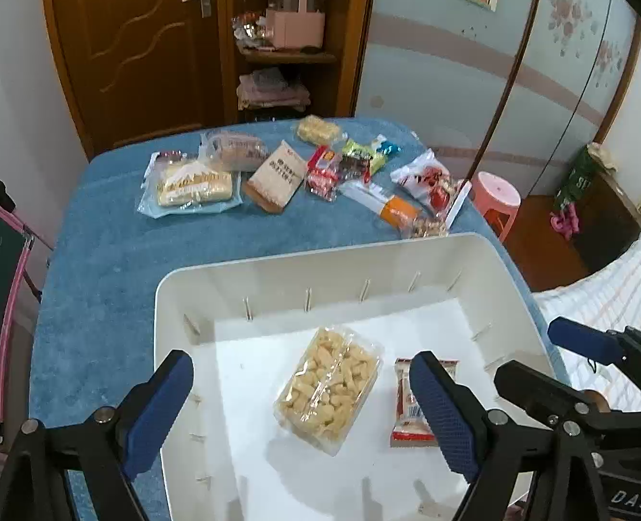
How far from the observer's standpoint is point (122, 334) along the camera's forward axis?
25.5 cm

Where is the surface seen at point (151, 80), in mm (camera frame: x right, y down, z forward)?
(-810, -909, 1091)

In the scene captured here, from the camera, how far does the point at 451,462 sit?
7.0cm

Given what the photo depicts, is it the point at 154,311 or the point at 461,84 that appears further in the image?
the point at 461,84

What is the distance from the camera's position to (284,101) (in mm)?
1084

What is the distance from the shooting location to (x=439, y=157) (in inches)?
49.03

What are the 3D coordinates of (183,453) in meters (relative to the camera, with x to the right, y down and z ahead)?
(-0.095, 0.137, 0.161)

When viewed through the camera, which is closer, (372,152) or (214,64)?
(372,152)

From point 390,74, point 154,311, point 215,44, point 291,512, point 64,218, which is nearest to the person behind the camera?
point 291,512

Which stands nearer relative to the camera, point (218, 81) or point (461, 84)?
point (461, 84)

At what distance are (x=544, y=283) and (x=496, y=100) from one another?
0.99 meters

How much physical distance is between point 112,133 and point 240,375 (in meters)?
1.64

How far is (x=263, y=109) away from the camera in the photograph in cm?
110.0

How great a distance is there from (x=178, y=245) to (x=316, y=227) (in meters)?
0.17

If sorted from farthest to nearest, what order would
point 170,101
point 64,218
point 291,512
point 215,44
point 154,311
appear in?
point 170,101 → point 215,44 → point 64,218 → point 154,311 → point 291,512

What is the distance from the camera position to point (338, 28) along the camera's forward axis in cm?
72.5

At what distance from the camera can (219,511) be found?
170 mm

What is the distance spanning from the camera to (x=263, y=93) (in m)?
1.06

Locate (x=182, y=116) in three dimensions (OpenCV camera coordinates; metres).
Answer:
(-0.719, -0.781, 1.323)

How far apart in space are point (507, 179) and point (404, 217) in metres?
1.61

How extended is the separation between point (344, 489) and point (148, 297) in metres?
0.28

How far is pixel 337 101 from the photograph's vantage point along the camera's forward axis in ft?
2.93

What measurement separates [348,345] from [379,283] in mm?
77
